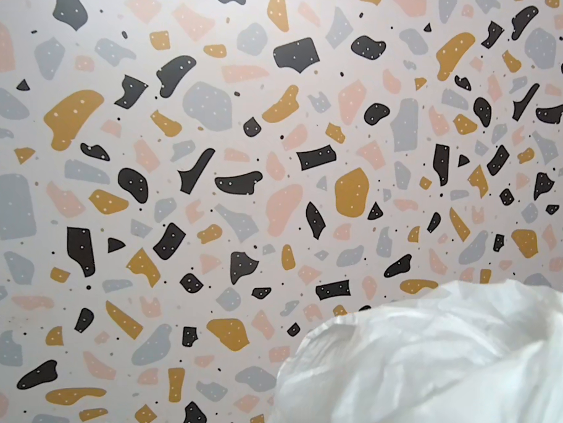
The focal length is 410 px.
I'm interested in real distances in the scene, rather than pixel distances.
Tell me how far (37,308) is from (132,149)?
214 millimetres

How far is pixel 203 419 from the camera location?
0.612 metres

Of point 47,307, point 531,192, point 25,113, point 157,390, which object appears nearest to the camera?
point 25,113

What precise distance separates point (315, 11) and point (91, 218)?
14.46 inches

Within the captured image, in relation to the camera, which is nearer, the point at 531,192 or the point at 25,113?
the point at 25,113

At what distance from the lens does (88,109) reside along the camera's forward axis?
52.8cm

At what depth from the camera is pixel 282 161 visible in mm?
572

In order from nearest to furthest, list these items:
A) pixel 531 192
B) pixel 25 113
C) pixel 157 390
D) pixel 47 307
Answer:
pixel 25 113 → pixel 47 307 → pixel 157 390 → pixel 531 192

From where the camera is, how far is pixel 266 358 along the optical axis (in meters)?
0.612

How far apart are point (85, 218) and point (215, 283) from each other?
0.170 meters

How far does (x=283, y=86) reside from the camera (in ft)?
1.830

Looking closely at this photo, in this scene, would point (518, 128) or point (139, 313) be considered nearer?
point (139, 313)

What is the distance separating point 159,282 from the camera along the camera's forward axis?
1.876 ft

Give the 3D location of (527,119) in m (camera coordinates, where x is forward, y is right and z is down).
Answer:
(0.613, 0.390, -0.135)

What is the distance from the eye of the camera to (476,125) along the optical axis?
1.980 feet

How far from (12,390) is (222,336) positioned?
0.255m

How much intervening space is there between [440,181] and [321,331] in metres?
0.548

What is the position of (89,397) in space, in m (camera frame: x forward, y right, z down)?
(0.581, -0.246, 0.231)

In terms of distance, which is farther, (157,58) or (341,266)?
(341,266)

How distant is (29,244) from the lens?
1.774 ft

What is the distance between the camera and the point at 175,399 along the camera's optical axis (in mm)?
600

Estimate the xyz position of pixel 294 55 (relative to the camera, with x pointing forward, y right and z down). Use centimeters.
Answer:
(55.4, 2.1, -18.3)

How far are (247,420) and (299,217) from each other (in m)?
0.296
